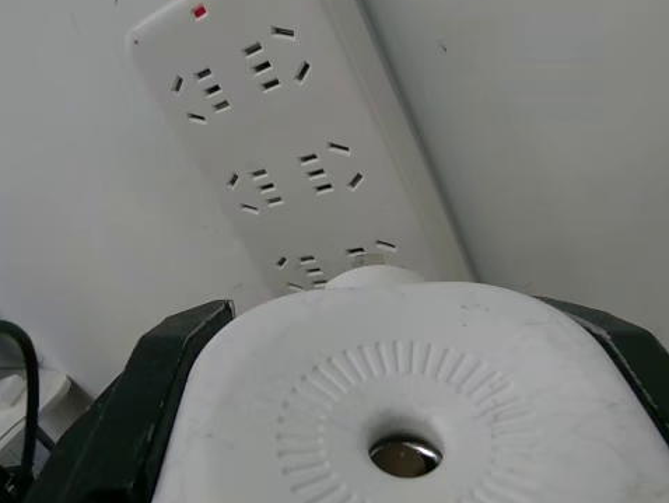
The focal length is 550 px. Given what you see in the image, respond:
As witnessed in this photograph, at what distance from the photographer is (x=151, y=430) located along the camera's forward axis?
64 millimetres

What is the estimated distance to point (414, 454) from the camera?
0.068m

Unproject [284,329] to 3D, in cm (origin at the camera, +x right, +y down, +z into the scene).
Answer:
(-0.7, 1.1, 7.5)

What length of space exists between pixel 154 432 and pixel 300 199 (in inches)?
5.85

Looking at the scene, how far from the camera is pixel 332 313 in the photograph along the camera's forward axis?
0.078 metres

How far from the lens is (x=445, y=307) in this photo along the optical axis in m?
0.077

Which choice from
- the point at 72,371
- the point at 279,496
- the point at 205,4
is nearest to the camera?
the point at 279,496

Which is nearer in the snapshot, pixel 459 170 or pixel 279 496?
pixel 279 496

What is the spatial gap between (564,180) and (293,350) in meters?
0.141

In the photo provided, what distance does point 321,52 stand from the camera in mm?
167

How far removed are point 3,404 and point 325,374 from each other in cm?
98.9

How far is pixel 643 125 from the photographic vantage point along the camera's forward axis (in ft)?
0.519

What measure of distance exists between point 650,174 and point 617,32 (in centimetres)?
4.4

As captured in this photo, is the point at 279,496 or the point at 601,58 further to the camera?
the point at 601,58

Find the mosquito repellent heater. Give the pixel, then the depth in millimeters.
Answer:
(433,456), 68 millimeters

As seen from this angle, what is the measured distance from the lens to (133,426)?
0.064m

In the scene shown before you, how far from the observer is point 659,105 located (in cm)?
15.3

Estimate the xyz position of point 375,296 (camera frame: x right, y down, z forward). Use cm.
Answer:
(0.6, 0.7, 8.0)
